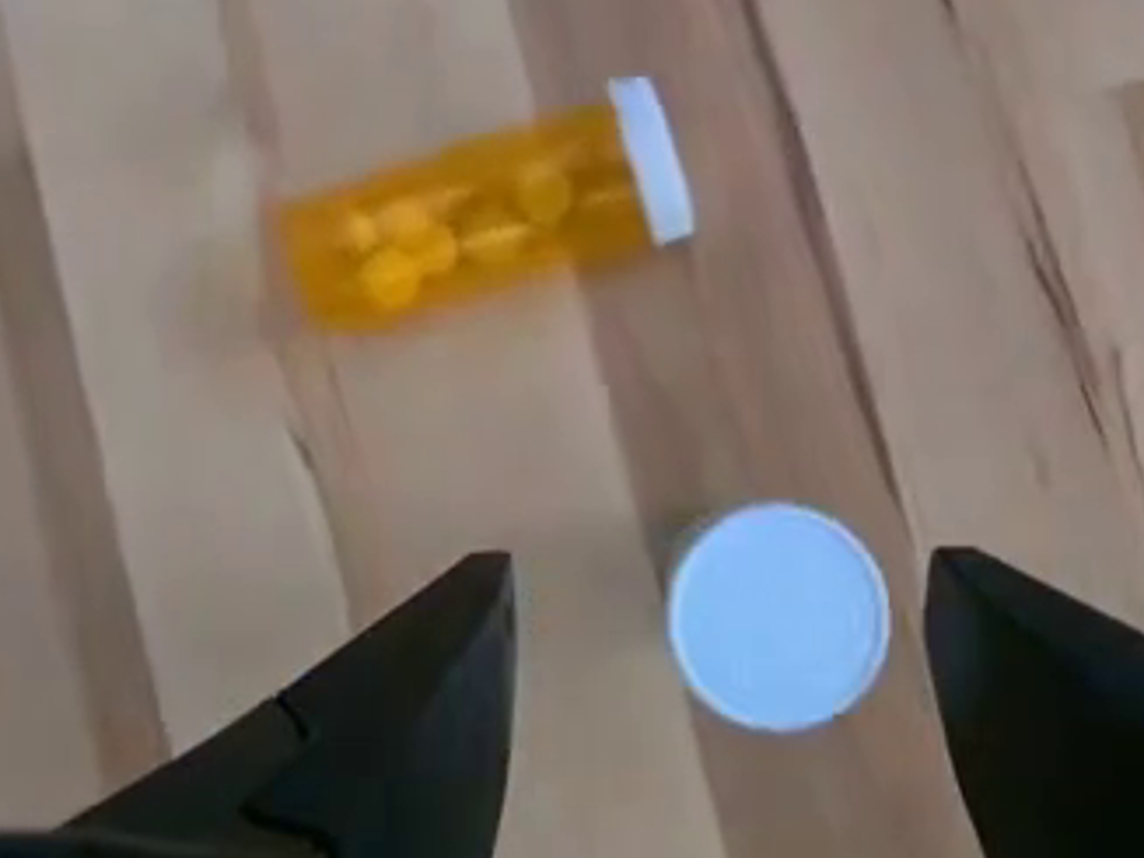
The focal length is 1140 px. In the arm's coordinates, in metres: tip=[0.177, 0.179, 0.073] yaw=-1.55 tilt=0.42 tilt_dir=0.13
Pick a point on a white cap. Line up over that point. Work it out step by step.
White cap: at (781, 614)
Spot straight below the gripper: (730, 569)
Offset right in the image ≈ 0.006 m
Offset up in the image ≈ -0.005 m
Image right, in the arm's axes = (cos(yaw), sin(yaw)) = (cos(-1.55), sin(-1.55)) = (0.021, -1.000)
Image up, in the arm's axes = (-sin(yaw), cos(yaw)) = (1.000, 0.021)
Move = offset right × image right + offset up × image up = 0.006 × (0.021, -1.000) + (-0.005) × (1.000, 0.021) = (-0.005, -0.006) m
Target = tip + move = (0.177, 0.179) + (-0.005, -0.006) = (0.172, 0.173) m
Distance to move = √((-0.005)² + (-0.006)²) = 0.008 m
Lined up before moving (within 0.02 m)? 0.008 < 0.02, so yes
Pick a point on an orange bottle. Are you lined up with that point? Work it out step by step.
Orange bottle: at (488, 211)
Spot straight below the gripper: (730, 569)
Offset right in the image ≈ -0.039 m
Offset up in the image ≈ 0.054 m
Image right, in the arm's axes = (cos(yaw), sin(yaw)) = (cos(-1.55), sin(-1.55)) = (0.021, -1.000)
Image up, in the arm's axes = (-sin(yaw), cos(yaw)) = (1.000, 0.021)
Move = offset right × image right + offset up × image up = -0.039 × (0.021, -1.000) + 0.054 × (1.000, 0.021) = (0.053, 0.040) m
Target = tip + move = (0.177, 0.179) + (0.053, 0.040) = (0.230, 0.219) m
Distance to move = √(0.053² + 0.040²) = 0.066 m
Lined up (within 0.02 m)? 0.066 ≥ 0.02, so no
